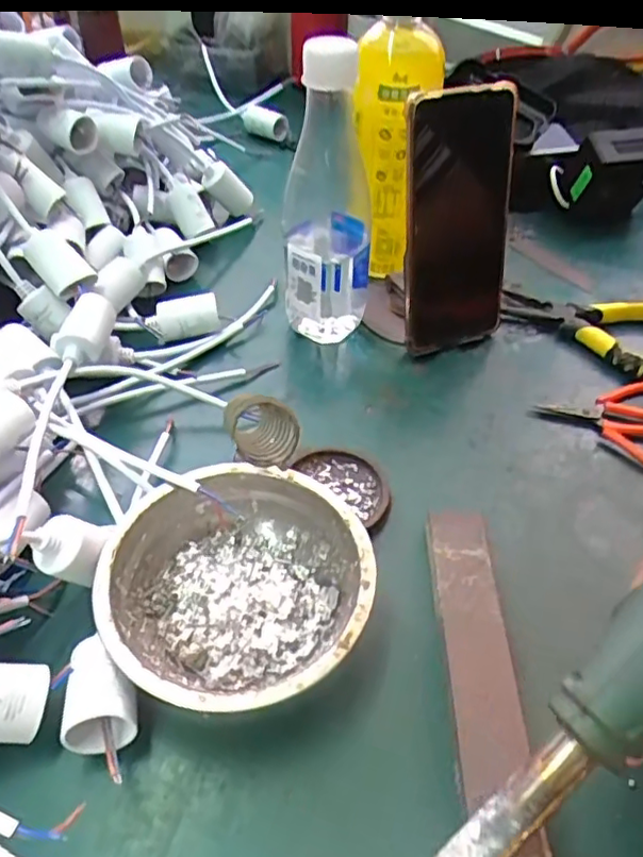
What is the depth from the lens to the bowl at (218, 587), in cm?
31.7
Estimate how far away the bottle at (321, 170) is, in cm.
43.9
